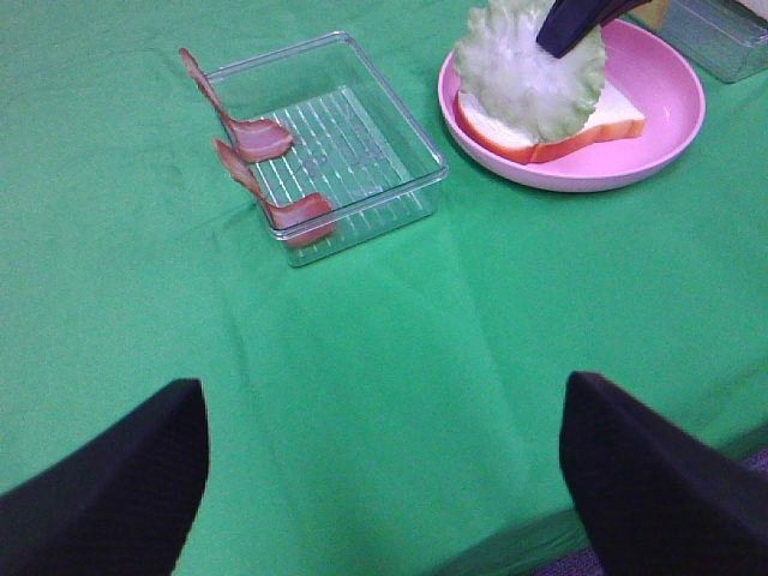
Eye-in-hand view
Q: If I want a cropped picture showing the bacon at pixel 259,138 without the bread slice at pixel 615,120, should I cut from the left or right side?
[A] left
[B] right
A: B
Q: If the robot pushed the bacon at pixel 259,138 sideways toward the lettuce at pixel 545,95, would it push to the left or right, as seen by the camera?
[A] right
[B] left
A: A
